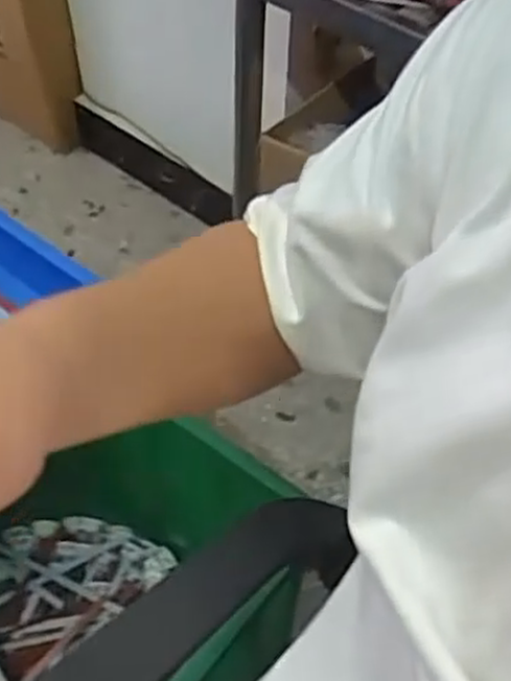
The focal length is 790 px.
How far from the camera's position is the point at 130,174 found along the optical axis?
5.434ft

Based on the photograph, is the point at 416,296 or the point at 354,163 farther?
the point at 354,163

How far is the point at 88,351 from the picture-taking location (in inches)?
11.49

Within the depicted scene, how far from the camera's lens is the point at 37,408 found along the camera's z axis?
0.822 ft

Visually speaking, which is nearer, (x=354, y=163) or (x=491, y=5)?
(x=491, y=5)

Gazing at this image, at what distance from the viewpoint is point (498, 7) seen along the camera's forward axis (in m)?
0.262

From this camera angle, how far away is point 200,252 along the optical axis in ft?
1.317

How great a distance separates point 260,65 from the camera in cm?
106.7

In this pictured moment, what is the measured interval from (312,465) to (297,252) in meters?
0.869

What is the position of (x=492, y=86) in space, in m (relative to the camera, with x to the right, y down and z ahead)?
(0.075, -0.080, 0.251)

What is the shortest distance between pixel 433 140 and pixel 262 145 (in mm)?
709

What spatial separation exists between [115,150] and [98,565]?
984mm

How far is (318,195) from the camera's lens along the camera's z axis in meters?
0.349

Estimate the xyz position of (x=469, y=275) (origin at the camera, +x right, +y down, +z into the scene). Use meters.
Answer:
(0.069, -0.021, 0.254)

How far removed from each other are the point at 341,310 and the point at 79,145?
1466 mm

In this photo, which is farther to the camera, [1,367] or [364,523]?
[364,523]

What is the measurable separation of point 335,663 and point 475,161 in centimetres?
27.4

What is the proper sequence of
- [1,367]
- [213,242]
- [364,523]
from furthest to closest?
[213,242], [364,523], [1,367]

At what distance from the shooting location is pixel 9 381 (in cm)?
24.0

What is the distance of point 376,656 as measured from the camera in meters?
0.401

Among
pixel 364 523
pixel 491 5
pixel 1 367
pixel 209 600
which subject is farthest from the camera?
pixel 209 600

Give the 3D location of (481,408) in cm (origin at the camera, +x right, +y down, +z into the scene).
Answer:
(7.2, 2.2, 25.3)

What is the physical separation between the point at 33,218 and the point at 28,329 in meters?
1.356
